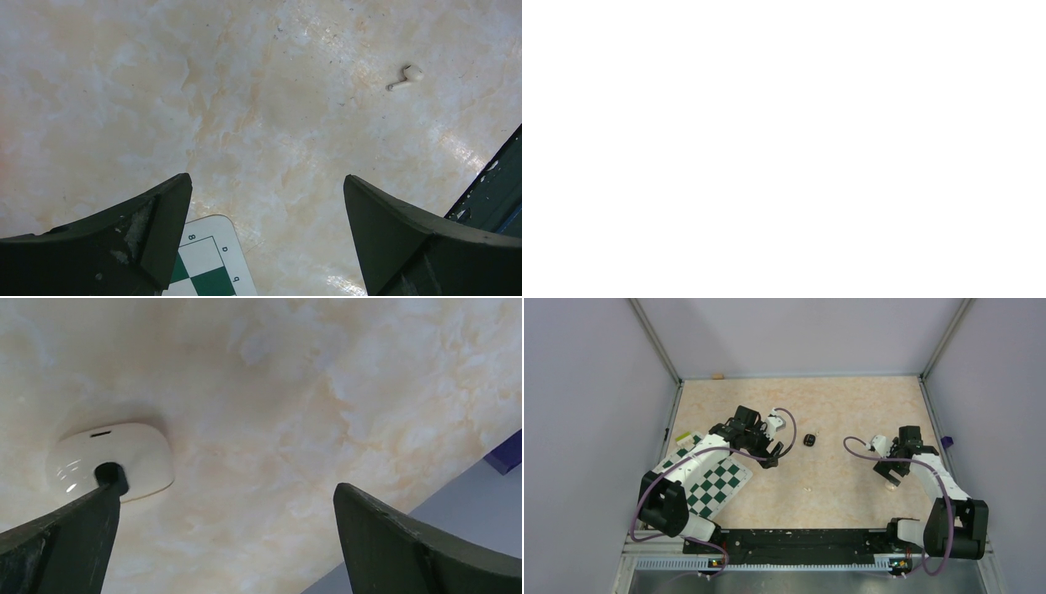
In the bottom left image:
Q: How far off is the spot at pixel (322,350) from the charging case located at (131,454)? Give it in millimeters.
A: 103 mm
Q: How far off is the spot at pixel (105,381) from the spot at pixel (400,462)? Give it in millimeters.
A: 199 mm
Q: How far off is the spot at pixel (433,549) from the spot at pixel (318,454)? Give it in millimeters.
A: 139 mm
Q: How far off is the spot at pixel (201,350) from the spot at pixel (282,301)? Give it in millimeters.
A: 41 mm
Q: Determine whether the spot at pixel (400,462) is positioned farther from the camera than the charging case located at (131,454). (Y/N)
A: Y
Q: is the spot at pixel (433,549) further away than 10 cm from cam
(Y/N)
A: N
